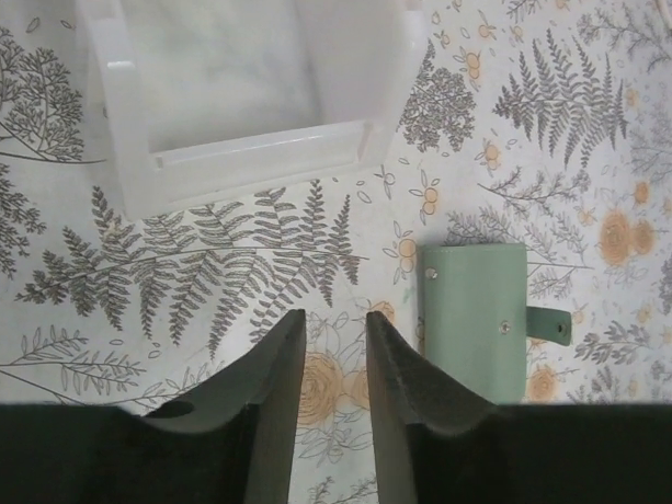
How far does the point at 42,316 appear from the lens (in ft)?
0.622

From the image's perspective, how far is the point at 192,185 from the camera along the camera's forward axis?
0.596 feet

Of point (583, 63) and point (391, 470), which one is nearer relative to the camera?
point (391, 470)

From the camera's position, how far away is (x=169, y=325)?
0.700ft

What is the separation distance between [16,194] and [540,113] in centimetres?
32.1

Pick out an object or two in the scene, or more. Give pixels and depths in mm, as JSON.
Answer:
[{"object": "card holder", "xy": [475, 322], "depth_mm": 280}, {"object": "white box", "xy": [260, 151], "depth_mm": 186}]

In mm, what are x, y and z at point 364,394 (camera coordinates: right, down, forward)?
(16, 80, 263)

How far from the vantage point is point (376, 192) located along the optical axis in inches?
10.54

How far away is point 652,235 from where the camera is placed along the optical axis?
408mm

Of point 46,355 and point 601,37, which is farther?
point 601,37

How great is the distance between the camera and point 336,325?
10.02 inches

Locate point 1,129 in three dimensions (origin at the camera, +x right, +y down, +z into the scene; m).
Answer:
(-0.129, -0.047, 0.184)

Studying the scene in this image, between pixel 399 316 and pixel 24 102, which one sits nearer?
pixel 24 102

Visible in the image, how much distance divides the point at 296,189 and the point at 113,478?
0.217m

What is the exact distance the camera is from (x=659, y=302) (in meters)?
0.413

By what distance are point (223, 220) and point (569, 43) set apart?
0.299m

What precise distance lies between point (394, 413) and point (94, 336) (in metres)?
0.166

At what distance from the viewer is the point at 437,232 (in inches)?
11.41
